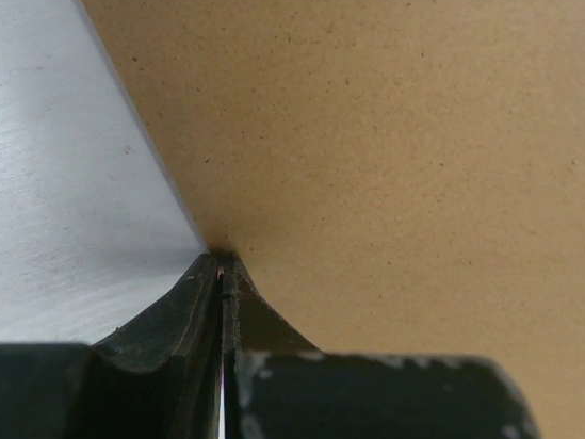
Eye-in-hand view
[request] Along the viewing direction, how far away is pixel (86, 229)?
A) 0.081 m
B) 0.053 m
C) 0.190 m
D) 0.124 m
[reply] D)
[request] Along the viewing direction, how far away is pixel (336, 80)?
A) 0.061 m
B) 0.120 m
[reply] B)
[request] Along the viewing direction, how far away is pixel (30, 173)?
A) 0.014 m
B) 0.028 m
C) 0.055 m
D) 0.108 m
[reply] D)
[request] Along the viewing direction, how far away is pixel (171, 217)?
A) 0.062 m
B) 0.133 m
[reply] B)
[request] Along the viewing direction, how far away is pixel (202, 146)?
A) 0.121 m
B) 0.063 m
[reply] A)
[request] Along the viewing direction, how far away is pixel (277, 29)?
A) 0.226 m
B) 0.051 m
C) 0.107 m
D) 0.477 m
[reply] C)
